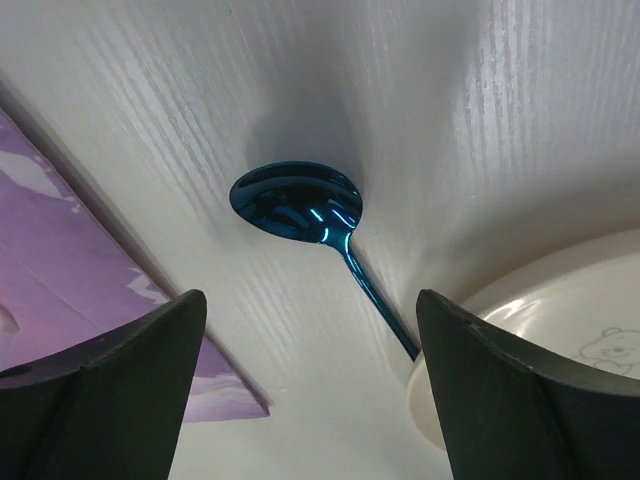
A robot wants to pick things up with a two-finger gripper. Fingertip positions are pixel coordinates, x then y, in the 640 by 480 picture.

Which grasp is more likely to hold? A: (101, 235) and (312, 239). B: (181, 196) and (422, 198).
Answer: B

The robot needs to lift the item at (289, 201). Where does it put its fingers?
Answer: [[266, 253], [358, 132]]

